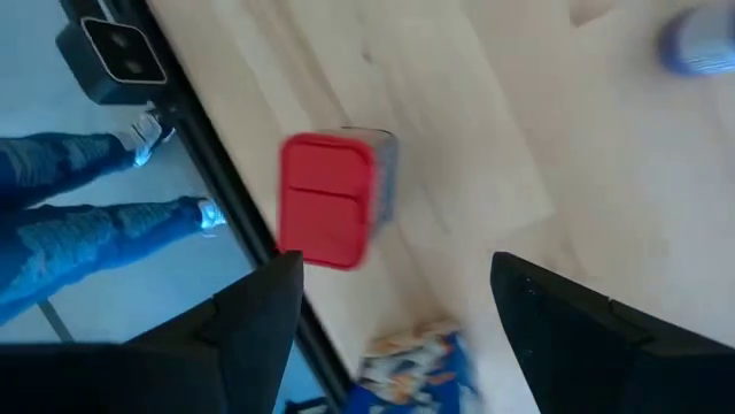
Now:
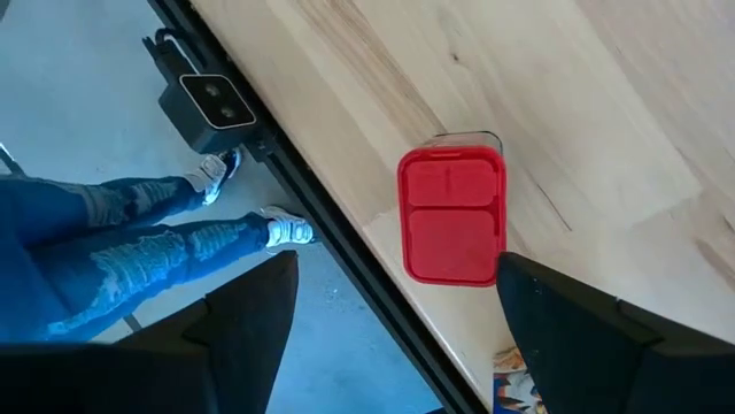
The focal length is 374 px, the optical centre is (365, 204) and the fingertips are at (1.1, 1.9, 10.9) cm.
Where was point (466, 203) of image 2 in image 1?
[337, 190]
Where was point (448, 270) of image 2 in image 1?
[314, 251]
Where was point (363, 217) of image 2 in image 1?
[266, 200]
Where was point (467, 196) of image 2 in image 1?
[339, 183]
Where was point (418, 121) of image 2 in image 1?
[327, 110]
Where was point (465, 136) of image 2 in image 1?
[364, 131]
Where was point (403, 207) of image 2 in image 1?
[282, 187]
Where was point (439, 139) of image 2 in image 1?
[339, 130]
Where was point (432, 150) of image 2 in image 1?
[312, 136]
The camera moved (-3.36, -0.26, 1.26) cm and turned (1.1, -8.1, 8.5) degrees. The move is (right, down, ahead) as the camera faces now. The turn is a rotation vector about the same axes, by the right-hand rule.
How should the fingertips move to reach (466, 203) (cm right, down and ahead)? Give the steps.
Match in image 1: (337, 190)
Lens distortion: small
Without the rotation = (337, 190) rotated by (-1.1, 8.1, -8.5) degrees = (389, 198)
Shift in x = 389 - 466 = -77 px
Pixels from centre = 389 - 365 = 24 px
Depth = (focal length · move right - pixels from centre · move ahead) / shift = (374 · (-3.36) - 24 · 1.26) / (-77) = (-1256.64 - 30.24) / (-77) = -1286.88 / (-77) = 16.7 cm
Right of the camera = (x - centre x) · depth / focal length = (466 - 365) · 16.7 / 374 = 4.5 cm
Down from the camera = (y - centre y) · depth / focal length = (203 - 204) · 16.7 / 374 = 0.0 cm
Offset = (right, down, depth) - fingertips = (4.5, 0.0, 16.7) - (1.1, 1.9, 10.9) = (3.4, -1.9, 5.8) cm
If I closed now, would that point be between the fingertips? no
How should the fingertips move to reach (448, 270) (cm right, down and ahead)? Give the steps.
Match in image 1: (314, 251)
Lens distortion: small
Without the rotation = (314, 251) rotated by (-1.1, 8.1, -8.5) degrees = (375, 261)
Shift in x = 375 - 448 = -73 px
Pixels from centre = 375 - 365 = 10 px
Depth = (focal length · move right - pixels from centre · move ahead) / shift = (374 · (-3.36) - 10 · 1.26) / (-73) = (-1256.64 - 12.6) / (-73) = -1269.24 / (-73) = 17.4 cm
Right of the camera = (x - centre x) · depth / focal length = (448 - 365) · 17.4 / 374 = 3.9 cm
Down from the camera = (y - centre y) · depth / focal length = (270 - 204) · 17.4 / 374 = 3.1 cm
Offset = (right, down, depth) - fingertips = (3.9, 3.1, 17.4) - (1.1, 1.9, 10.9) = (2.8, 1.2, 6.5) cm
If I closed now, would that point be between the fingertips? no
